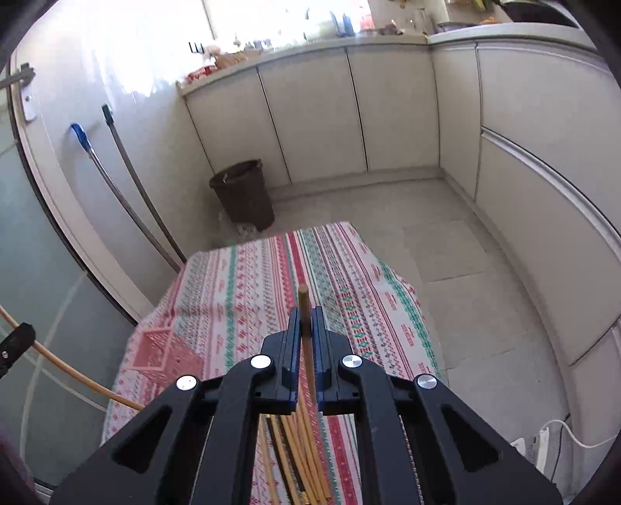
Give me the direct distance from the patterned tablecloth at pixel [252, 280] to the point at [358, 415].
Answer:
Approx. 17.6 in
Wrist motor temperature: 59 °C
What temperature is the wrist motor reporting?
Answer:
The wrist motor is reporting 59 °C.
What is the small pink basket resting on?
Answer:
The striped, patterned cloth
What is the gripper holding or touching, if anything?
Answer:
A thin wooden stick
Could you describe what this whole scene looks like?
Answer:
This is a kitchen seen through a wide-angle lens, with pale cabinets along the walls and a grey tiled floor. In front is a surface covered by a striped, patterned cloth, with a pink basket and several thin wooden sticks on it. A dark bin and two long poles stand near the far wall, and a black gripper reaches in from the bottom.
